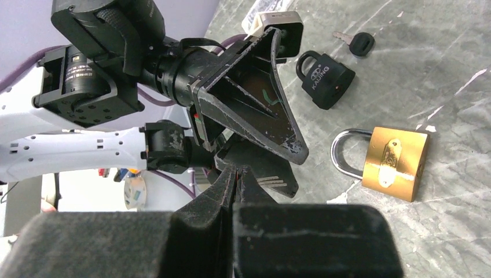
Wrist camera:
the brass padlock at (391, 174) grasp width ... 6.6 centimeters
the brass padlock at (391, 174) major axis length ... 10.2 centimeters
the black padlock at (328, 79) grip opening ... 5.0 centimeters
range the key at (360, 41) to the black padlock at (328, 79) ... 5.8 centimeters
